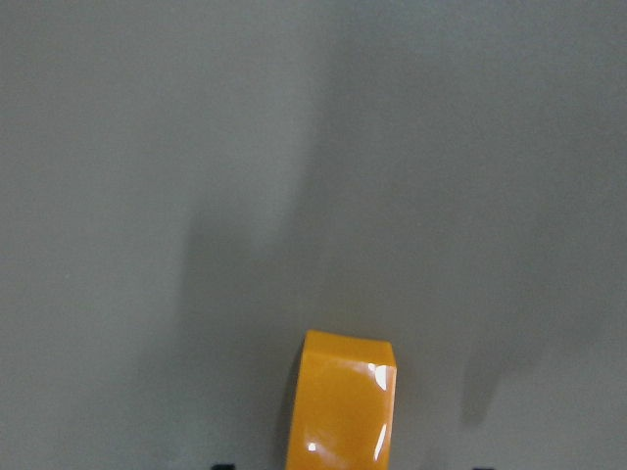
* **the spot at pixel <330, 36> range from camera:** 15.1 cm
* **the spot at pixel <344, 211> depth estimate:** 16.1 cm
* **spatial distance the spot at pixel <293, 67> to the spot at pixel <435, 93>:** 4.9 cm
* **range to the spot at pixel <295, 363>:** 17.2 cm
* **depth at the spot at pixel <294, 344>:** 17.1 cm
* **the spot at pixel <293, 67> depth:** 15.3 cm
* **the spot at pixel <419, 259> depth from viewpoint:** 16.2 cm
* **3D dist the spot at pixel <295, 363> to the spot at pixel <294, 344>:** 0.8 cm
